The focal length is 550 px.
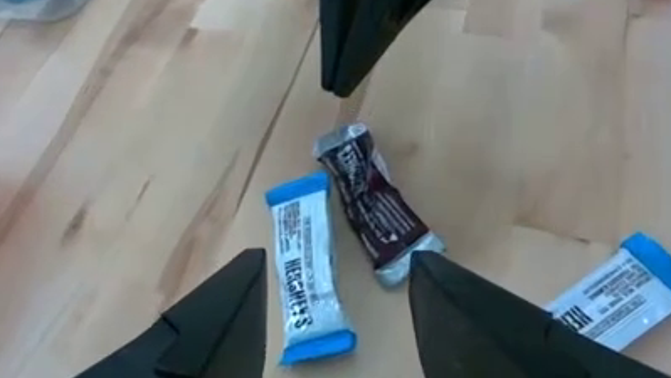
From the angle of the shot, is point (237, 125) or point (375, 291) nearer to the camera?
point (375, 291)

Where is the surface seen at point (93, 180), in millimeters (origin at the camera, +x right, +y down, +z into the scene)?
(-136, -5, 295)

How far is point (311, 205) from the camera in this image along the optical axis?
260mm

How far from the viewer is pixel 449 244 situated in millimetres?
258

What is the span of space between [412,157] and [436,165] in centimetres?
1.3

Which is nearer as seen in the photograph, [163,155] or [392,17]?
[392,17]

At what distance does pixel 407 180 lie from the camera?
0.913ft

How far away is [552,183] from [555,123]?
0.124 ft

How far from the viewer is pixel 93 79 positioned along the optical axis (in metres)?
0.34

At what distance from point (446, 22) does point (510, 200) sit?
0.417 feet

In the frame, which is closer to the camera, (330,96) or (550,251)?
(550,251)

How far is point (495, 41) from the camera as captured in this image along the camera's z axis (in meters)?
0.32

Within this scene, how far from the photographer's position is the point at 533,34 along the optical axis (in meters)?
0.32

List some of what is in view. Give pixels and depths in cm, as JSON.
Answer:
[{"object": "blue-and-white packet", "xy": [306, 269], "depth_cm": 23.9}, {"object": "dark brown mini bar", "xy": [375, 204], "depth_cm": 25.8}]

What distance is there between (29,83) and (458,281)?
345 mm

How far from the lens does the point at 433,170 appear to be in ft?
0.92

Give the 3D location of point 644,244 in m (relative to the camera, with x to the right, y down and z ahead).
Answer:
(0.131, 0.023, 0.242)

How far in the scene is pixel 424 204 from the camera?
0.887ft
